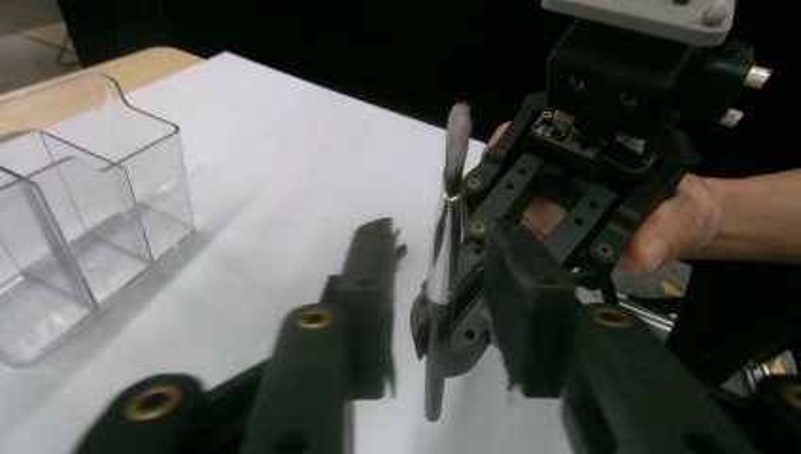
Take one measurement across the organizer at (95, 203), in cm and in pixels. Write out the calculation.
Real span ≈ 13.9 cm
Edges: (97, 74), (97, 309)
Span in pixels = 309 − 74 = 235 px
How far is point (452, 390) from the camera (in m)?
0.25
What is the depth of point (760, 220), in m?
0.23
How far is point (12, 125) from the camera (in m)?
0.21
